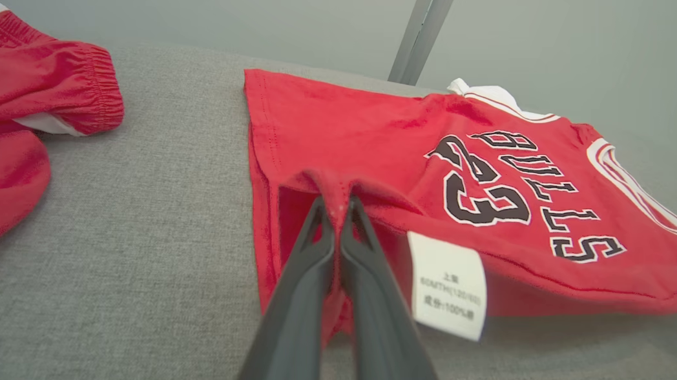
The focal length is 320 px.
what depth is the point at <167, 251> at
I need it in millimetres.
159 millimetres
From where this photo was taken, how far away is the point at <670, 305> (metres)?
0.199 metres
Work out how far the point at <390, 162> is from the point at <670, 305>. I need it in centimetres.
20.3 centimetres
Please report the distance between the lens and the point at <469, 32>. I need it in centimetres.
68.0 centimetres
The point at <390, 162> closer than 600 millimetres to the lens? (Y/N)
Y
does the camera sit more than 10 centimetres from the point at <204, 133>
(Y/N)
Y
